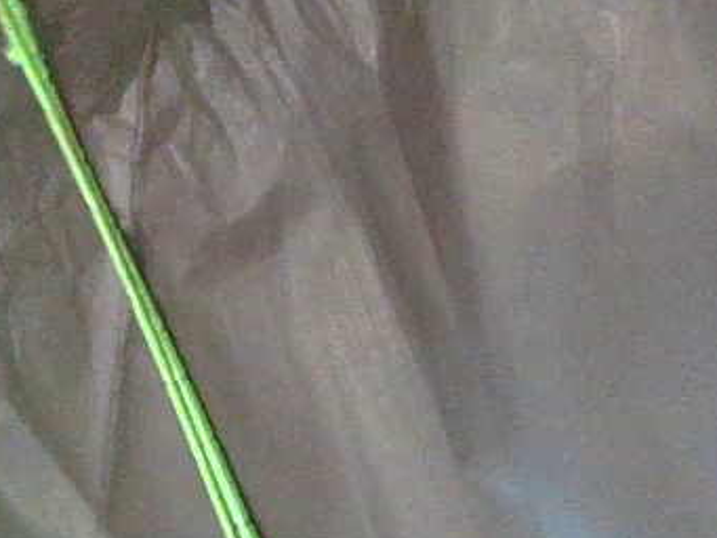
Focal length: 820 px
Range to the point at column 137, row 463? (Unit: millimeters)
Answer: 288 mm, roughly.
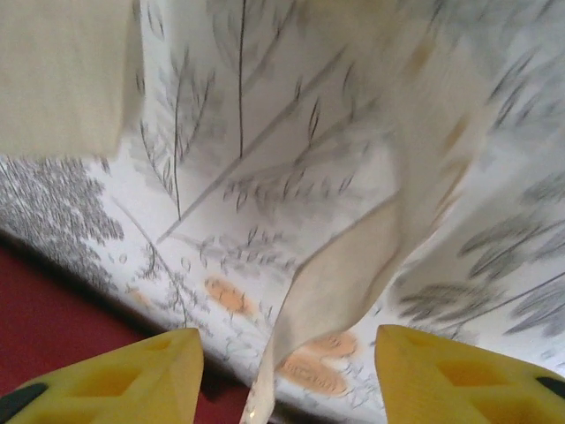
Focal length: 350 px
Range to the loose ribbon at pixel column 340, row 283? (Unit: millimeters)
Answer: 96 mm, roughly.
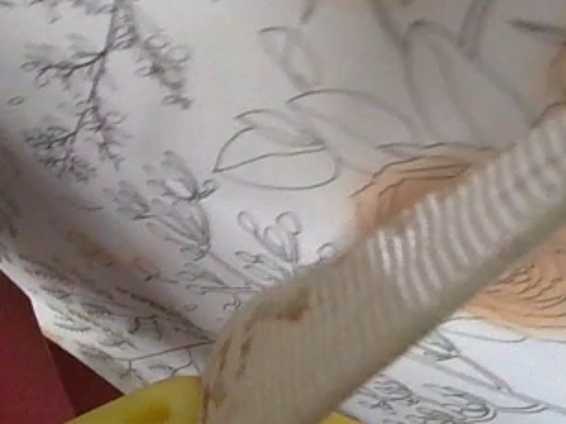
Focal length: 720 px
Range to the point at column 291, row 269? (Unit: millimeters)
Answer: 140 mm, roughly.
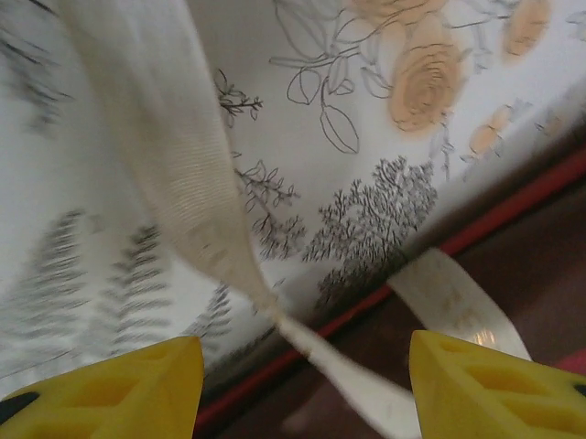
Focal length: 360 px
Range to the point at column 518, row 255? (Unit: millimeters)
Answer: 132 mm, roughly.
